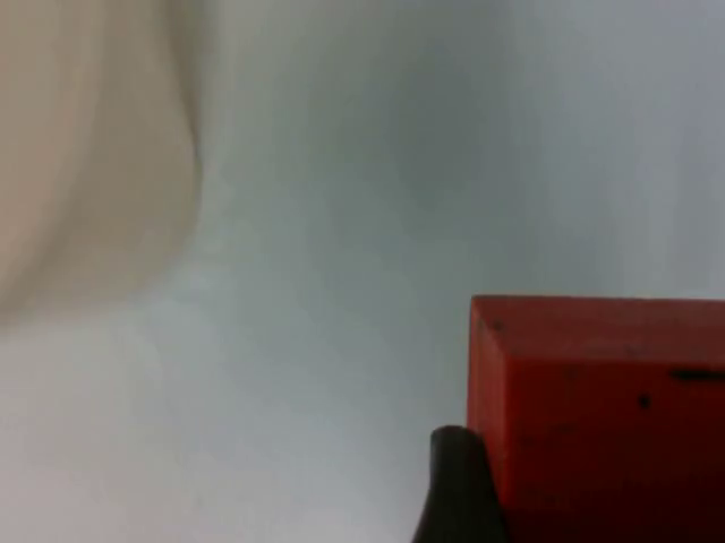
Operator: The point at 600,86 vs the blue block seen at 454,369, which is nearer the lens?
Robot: Not found.
Operator: Work out how far the point at 690,411 is from the camera's viewpoint.
Robot: 3.5in.
Operator: What's the range from the camera to the red block seen at 600,412?
Robot: 3.6in.
